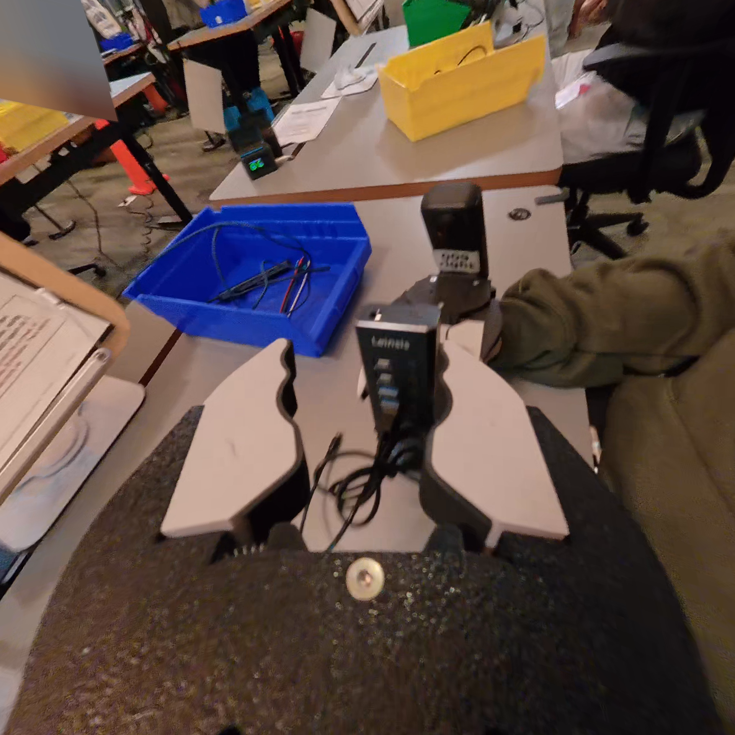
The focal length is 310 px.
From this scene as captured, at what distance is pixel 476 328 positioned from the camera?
24.7 cm

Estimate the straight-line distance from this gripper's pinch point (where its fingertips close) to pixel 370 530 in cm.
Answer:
22.6

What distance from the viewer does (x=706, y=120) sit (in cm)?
76.5

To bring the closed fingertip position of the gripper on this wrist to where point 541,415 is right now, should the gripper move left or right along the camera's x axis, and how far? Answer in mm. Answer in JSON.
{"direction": "right", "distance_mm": 49}

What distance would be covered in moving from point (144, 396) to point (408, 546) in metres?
0.425

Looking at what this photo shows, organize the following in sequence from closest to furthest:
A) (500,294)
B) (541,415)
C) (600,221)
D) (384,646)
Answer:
(384,646), (541,415), (500,294), (600,221)

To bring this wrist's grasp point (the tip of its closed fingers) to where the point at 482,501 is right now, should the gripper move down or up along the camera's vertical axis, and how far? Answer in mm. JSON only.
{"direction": "down", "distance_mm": 39}

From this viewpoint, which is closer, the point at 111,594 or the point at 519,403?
the point at 111,594

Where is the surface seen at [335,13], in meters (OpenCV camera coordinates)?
(-0.326, -3.661, 3.187)

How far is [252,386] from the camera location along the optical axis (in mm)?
97

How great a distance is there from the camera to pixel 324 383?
15.84 inches

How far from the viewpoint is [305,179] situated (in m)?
0.694

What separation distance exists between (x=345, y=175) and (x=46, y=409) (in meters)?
0.639

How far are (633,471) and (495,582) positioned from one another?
308 millimetres

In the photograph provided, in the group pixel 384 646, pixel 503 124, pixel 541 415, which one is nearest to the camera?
pixel 384 646

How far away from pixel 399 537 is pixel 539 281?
0.923ft

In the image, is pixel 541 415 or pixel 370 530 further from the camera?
pixel 370 530

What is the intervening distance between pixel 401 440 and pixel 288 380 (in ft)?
0.484

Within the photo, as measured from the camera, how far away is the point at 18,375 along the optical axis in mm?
320

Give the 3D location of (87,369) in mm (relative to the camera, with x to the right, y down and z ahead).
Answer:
(-318, 3, 351)

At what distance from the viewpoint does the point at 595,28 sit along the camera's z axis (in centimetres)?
261.2

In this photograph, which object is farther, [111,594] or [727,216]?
[727,216]

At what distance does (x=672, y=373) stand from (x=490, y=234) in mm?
301

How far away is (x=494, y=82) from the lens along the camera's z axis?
624 mm

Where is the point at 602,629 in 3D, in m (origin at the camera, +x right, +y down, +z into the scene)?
(0.035, 0.039, 0.046)

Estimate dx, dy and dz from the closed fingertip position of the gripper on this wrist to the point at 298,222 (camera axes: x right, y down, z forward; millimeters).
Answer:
(-107, -215, 338)

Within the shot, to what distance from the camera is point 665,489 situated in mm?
248
